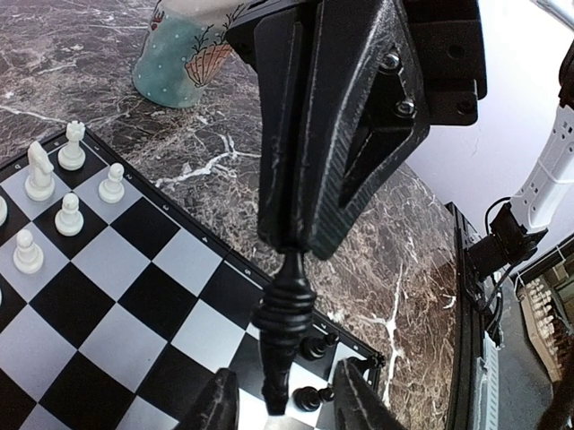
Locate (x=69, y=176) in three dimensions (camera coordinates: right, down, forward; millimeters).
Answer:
(-123, -23, 151)

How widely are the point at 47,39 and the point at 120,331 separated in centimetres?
30.6

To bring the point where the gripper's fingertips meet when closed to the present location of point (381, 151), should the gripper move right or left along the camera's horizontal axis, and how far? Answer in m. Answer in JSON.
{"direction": "right", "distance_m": 0.034}

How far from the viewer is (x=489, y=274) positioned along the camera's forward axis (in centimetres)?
43.4

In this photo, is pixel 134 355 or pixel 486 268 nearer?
pixel 134 355

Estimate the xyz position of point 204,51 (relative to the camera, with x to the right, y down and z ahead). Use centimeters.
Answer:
(-6.2, -13.6, 22.4)

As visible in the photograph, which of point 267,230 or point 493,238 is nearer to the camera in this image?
point 267,230

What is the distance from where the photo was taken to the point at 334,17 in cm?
7.7

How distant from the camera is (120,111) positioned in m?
0.227

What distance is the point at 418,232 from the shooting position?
0.419 m

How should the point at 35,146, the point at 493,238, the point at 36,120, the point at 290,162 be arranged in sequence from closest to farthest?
the point at 290,162 < the point at 35,146 < the point at 36,120 < the point at 493,238

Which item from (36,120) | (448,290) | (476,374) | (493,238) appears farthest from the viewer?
(493,238)

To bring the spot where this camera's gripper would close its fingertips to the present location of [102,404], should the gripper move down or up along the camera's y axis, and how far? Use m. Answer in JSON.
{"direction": "down", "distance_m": 0.026}

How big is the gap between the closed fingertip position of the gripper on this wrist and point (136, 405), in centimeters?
7.3

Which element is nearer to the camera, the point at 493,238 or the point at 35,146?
the point at 35,146

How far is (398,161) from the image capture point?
10.6 cm

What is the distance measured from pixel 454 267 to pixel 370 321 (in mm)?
270

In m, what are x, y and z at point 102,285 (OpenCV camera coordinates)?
(-0.087, 0.034, 0.132)

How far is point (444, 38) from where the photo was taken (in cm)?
8.5

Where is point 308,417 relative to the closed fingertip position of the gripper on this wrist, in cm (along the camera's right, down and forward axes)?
(1.4, 6.0, 5.7)

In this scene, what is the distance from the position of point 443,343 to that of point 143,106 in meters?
0.398

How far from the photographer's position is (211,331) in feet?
0.499

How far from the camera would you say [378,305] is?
10.63 inches

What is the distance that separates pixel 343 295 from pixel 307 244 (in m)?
0.191

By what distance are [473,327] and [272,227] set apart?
423 millimetres

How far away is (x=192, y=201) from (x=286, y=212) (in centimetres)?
15.0

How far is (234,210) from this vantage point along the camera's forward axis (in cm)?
23.9
